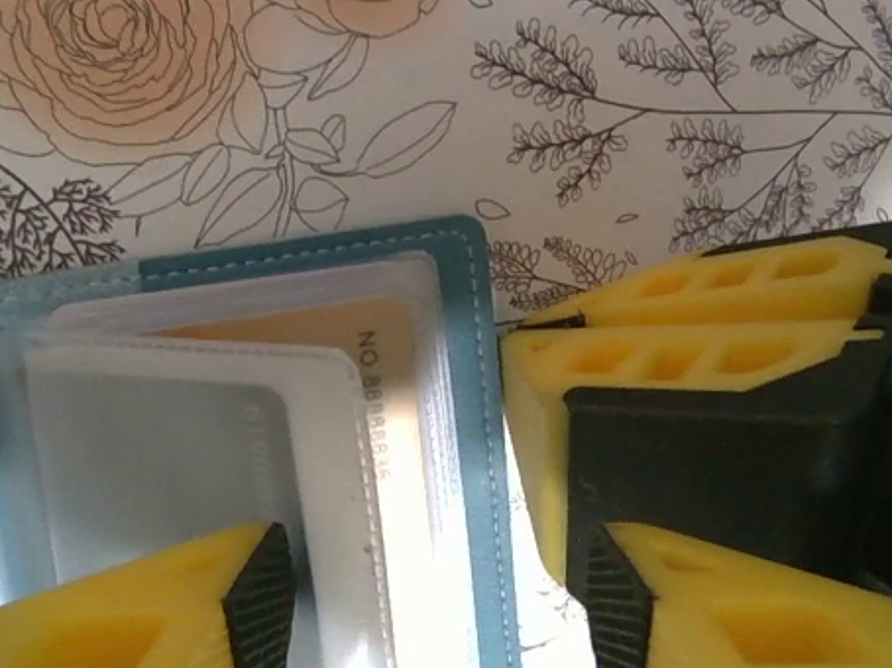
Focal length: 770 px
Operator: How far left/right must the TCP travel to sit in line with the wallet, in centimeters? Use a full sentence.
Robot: The horizontal offset in the image from the tool tip to the wallet is 6.6 cm left.
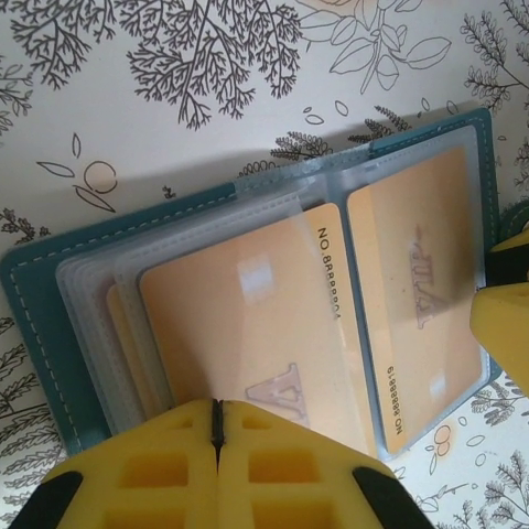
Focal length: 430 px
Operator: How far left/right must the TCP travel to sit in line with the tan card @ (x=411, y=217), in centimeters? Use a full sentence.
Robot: The horizontal offset in the image from the tool tip to the tan card @ (x=411, y=217) is 5.7 cm right.
